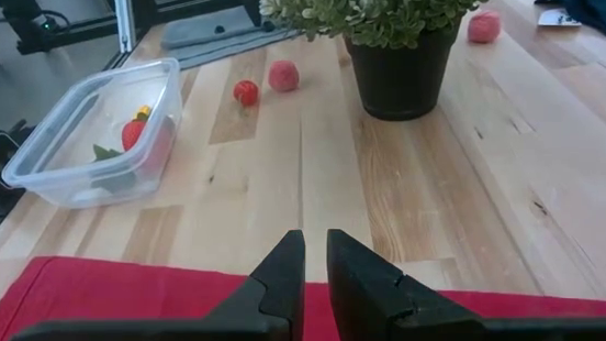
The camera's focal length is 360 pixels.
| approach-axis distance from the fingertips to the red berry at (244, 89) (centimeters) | 28.0 |
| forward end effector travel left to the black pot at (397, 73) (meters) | 0.179 |
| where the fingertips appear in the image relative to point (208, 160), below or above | below |
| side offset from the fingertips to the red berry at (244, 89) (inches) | left 1.9 |
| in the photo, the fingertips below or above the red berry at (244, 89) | below |
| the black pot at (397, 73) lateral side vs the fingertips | right |
